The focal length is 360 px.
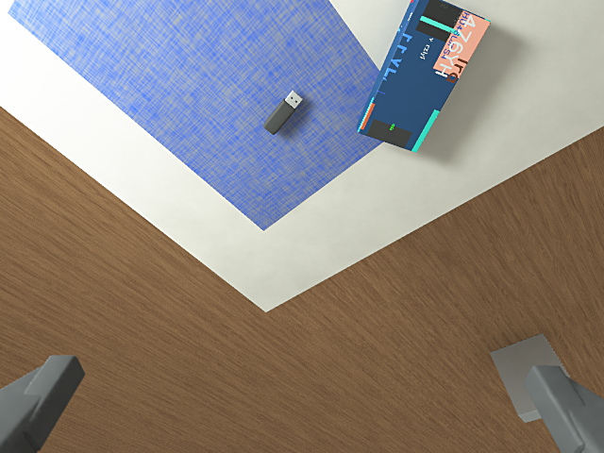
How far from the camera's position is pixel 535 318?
1.724 metres

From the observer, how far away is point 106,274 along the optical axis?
5.281 ft

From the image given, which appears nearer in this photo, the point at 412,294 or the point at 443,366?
the point at 412,294

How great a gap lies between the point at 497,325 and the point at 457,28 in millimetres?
1809

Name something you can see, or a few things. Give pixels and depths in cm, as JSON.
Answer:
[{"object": "USB stick", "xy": [282, 112], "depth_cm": 34.4}, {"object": "box", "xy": [420, 72], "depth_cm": 30.8}]

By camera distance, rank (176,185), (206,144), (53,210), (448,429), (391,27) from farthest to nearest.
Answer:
(448,429) → (53,210) → (176,185) → (206,144) → (391,27)

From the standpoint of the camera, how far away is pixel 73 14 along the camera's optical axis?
307 mm

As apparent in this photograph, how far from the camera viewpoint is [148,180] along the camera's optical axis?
402 millimetres

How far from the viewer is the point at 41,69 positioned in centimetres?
33.4

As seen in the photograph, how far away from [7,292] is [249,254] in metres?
1.829

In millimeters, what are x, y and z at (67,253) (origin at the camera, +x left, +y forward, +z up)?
(1008, 1541, -116)

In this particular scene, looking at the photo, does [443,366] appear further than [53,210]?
Yes

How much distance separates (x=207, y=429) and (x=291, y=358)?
104.5cm

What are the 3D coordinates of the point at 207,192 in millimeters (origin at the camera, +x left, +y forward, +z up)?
(108, 410, 38)

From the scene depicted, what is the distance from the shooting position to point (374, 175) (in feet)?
1.285

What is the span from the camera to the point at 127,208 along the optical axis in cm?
139.5

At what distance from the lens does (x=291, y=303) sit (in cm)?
169.8

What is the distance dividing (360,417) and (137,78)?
8.138ft
